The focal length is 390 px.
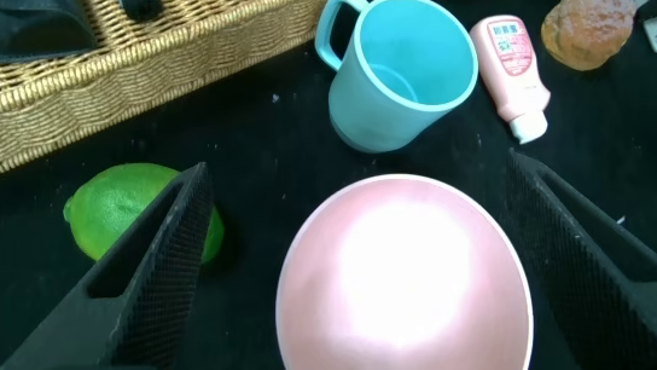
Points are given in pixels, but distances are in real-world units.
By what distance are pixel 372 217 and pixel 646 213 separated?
11.38 inches

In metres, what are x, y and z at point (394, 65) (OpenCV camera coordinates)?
(0.051, -0.092, 0.302)

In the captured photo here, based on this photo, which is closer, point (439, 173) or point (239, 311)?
point (239, 311)

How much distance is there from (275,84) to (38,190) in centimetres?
17.8

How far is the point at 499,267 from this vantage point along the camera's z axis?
0.24 metres

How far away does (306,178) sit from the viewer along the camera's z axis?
0.963ft

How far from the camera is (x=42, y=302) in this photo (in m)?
0.23

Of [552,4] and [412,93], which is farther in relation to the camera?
[552,4]

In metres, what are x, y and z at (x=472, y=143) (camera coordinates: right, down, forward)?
(0.125, -0.036, 0.340)

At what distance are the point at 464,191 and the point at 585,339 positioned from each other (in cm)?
24.6

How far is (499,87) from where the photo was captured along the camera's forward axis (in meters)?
0.34

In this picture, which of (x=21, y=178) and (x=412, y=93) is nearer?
(x=21, y=178)

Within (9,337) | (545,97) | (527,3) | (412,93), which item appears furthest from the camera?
(527,3)

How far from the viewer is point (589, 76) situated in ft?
1.30

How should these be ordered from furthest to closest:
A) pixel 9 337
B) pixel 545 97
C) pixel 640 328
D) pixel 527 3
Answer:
1. pixel 527 3
2. pixel 545 97
3. pixel 9 337
4. pixel 640 328

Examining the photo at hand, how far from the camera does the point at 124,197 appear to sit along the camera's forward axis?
0.20 metres

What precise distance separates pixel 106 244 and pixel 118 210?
1.8 cm

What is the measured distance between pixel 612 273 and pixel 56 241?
0.917 ft

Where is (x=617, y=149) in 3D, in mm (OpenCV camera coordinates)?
(281, -35, 378)

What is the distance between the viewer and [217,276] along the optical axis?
25.9 cm

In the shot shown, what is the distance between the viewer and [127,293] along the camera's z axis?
0.07 meters

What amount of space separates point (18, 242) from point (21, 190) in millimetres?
33

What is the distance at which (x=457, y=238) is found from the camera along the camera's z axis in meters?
0.26
